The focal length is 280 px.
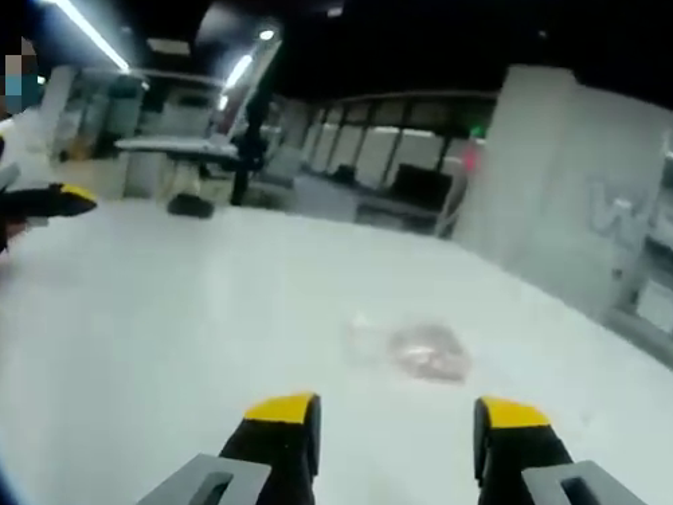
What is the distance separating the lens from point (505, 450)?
55 mm

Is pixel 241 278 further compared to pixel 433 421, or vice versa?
pixel 241 278

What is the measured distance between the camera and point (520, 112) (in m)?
2.25

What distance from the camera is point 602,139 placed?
5.365ft

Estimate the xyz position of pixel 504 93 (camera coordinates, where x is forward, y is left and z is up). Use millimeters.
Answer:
(2359, -1730, 1812)

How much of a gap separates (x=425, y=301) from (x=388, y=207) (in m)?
2.07

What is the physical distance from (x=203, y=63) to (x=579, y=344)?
5.74 m

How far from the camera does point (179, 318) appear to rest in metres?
0.22

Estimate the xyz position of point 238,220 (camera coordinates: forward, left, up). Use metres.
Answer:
(0.547, 0.199, 0.064)

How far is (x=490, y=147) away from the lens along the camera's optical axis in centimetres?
252.1

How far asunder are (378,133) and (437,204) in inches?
91.86

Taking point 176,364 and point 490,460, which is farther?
point 176,364

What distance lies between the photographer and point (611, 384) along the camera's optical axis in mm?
241

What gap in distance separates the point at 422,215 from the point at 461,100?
7.563 feet

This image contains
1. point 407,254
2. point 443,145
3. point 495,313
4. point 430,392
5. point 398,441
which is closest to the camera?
point 398,441

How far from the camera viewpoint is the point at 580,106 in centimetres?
176.4

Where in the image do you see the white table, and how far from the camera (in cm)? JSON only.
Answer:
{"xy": [169, 337], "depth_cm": 19.5}

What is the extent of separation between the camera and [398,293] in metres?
0.41
